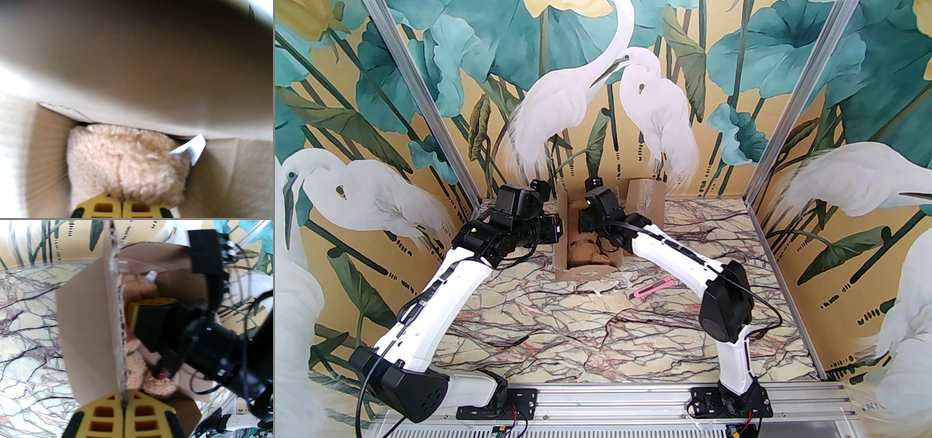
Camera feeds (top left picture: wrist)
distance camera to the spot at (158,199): 6.7 cm
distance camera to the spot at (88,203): 6.4 cm
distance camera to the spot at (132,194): 7.0 cm
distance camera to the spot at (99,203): 6.6 cm
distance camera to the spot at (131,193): 7.0 cm
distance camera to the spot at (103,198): 7.0 cm
